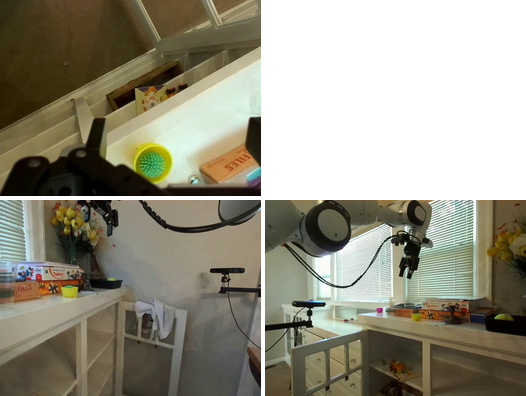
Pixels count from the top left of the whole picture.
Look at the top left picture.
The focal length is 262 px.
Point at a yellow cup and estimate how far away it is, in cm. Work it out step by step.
Pixel: (170, 162)
Edges: (135, 150), (169, 172)
Span in the image = sqrt((169 - 135)^2 + (172 - 150)^2) = 40 px
Real span ≈ 6.0 cm
Depth = focal length * real span / span in the image = 262 * 6.0 / 40 = 39.3 cm
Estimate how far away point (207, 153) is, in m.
0.421
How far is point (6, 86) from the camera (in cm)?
132.4
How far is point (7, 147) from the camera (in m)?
1.199
